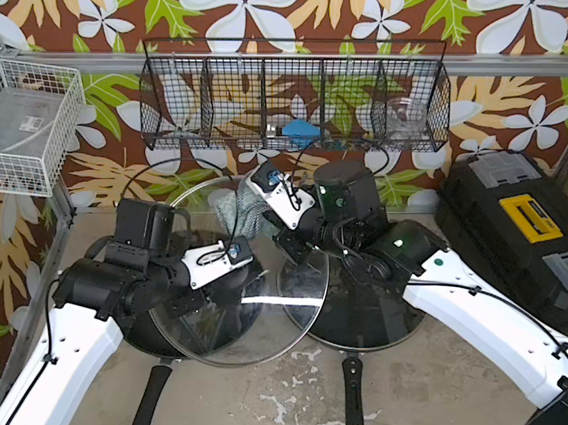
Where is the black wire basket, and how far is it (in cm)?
(360, 95), 98.9 cm
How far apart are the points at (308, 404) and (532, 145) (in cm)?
76.5
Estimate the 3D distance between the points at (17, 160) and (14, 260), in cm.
33.9
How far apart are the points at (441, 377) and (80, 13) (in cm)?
94.3
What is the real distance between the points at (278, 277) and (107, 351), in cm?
53.1
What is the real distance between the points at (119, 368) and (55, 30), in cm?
64.3
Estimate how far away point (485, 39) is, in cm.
92.8
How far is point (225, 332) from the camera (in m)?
0.939
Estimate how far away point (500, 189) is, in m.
1.036
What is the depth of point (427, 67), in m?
0.935
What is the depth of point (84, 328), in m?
0.479
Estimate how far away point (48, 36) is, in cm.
93.1
